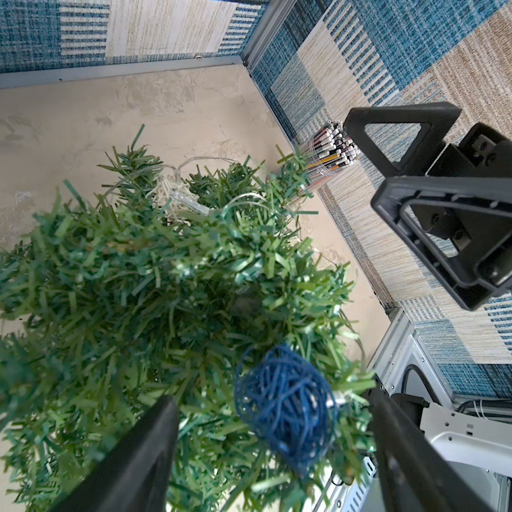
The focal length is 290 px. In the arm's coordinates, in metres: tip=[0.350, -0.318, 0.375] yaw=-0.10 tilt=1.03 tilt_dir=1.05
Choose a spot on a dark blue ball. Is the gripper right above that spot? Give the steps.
Dark blue ball: pixel (286, 416)
Spot straight below the gripper: (278, 411)
Gap right in the picture: about -0.001 m
Gap up in the picture: about -0.001 m
Picture right, in the arm's axes = (cos(yaw), sin(yaw)) = (cos(-0.10), sin(-0.10)) = (0.995, -0.100)
Picture up, in the arm's axes = (-sin(yaw), cos(yaw)) = (0.100, 0.995)
Move = gap right * picture right + gap up * picture up = -0.001 * (0.995, -0.100) + (-0.001) * (0.100, 0.995) = (-0.001, -0.001) m
New position = tip + move = (0.350, -0.318) + (-0.001, -0.001) = (0.349, -0.319) m
Length of the move = sqrt((-0.001)^2 + (-0.001)^2) = 0.001 m
Lined up (within 0.02 m)? 0.001 < 0.02, so yes
